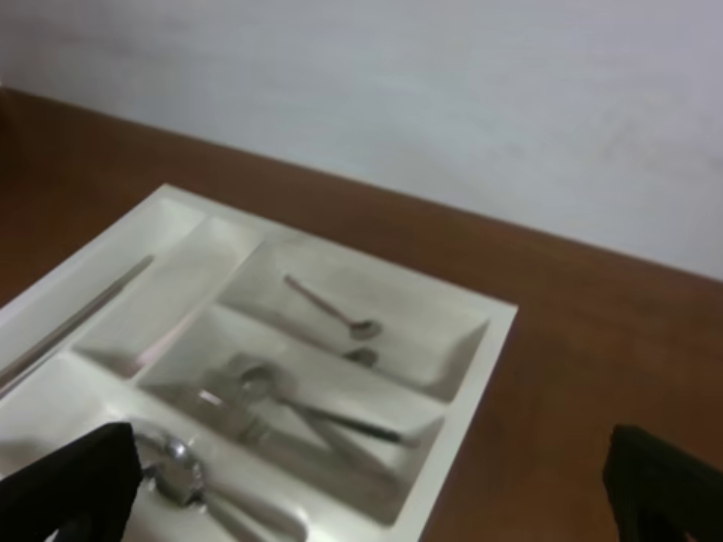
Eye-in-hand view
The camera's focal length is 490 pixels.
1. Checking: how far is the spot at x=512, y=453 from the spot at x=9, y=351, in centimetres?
47.3
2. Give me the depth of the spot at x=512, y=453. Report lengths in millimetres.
398
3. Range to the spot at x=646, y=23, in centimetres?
39.7
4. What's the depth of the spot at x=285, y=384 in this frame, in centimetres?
44.4
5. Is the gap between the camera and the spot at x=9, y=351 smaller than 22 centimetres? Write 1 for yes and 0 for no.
0
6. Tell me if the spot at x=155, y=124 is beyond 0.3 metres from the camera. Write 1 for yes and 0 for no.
1
